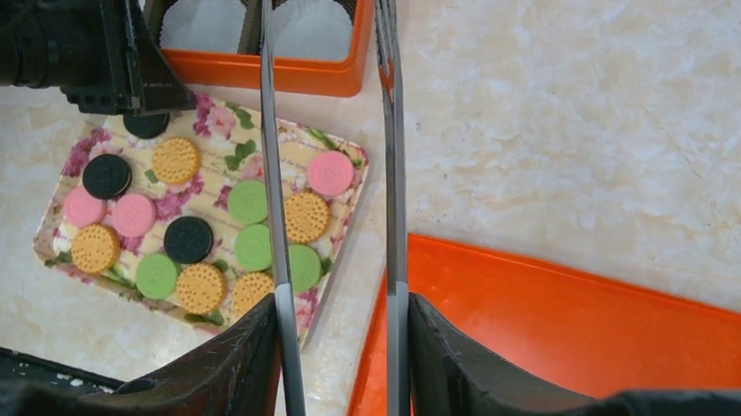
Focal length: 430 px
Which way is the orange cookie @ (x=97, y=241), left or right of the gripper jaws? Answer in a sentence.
To line up with the orange cookie @ (x=97, y=241), the gripper must shift left.
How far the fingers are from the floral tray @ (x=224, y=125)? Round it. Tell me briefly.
Distance from the fingertips to the floral tray: 35 centimeters.
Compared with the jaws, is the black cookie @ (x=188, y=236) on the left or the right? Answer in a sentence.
With the gripper as reference, the black cookie @ (x=188, y=236) sits to the left.
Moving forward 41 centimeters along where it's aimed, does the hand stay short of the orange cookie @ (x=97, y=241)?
Nope
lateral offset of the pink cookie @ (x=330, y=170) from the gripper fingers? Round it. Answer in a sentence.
The off-center distance of the pink cookie @ (x=330, y=170) from the gripper centerline is 2 centimeters to the left.
